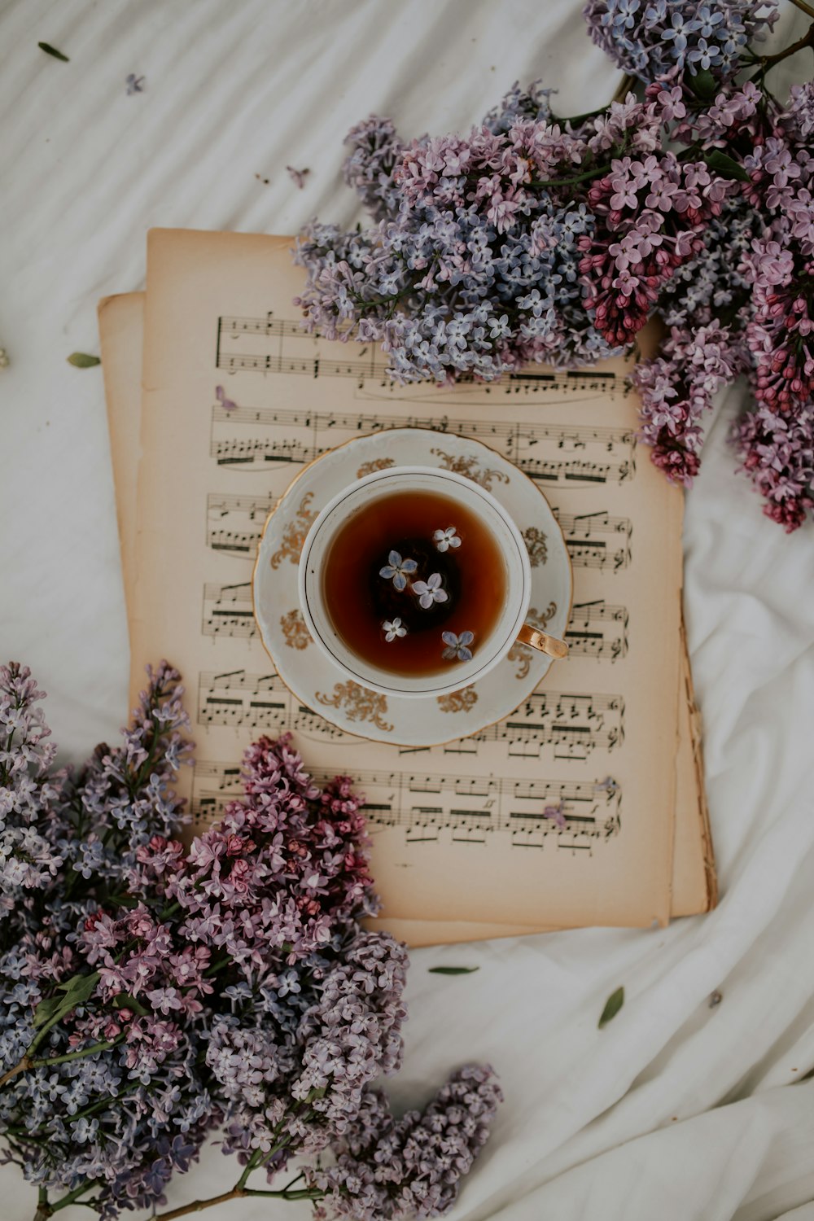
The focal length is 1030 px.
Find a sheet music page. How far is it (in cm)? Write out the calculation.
Position in the image: (474, 773)
Edge pixels: (148, 260), (665, 920)
Size in the image = sqrt((665 - 148)^2 + (920 - 260)^2) = 838 px
Real size ≈ 39.3 cm
Depth = focal length * real size / size in the image = 1030 * 39.3 / 838 = 48.3 cm
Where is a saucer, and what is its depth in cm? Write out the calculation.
Position in the image: (334, 680)
Edge pixels: (347, 732), (469, 439)
Size in the image = sqrt((469 - 347)^2 + (732 - 439)^2) = 317 px
Real size ≈ 14.0 cm
Depth = focal length * real size / size in the image = 1030 * 14.0 / 317 = 45.5 cm
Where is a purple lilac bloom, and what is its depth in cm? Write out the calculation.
Position in the image: (684, 393)
Edge pixels: (662, 469), (711, 322)
Size in the image = sqrt((711 - 662)^2 + (469 - 322)^2) = 155 px
Real size ≈ 6.9 cm
Depth = focal length * real size / size in the image = 1030 * 6.9 / 155 = 45.9 cm
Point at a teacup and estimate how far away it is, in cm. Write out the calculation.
Position in the image: (416, 584)
Edge pixels: (309, 530), (565, 654)
Size in the image = sqrt((565 - 309)^2 + (654 - 530)^2) = 284 px
Real size ≈ 12.0 cm
Depth = focal length * real size / size in the image = 1030 * 12.0 / 284 = 43.5 cm
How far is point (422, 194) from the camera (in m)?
0.413
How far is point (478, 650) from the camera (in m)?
0.422
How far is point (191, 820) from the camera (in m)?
0.473
